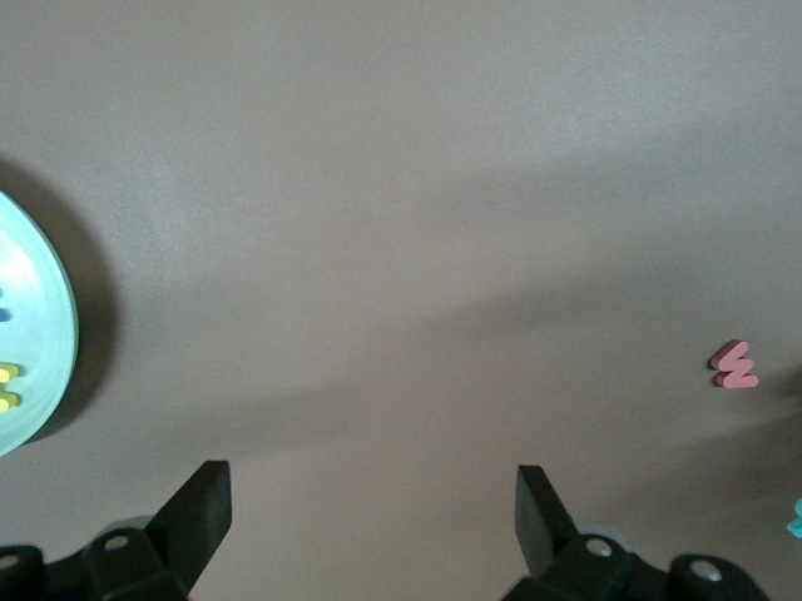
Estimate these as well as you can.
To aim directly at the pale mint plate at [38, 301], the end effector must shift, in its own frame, up.
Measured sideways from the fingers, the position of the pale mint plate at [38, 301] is 0.219 metres to the left.
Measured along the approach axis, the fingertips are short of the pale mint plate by 0.141 metres.
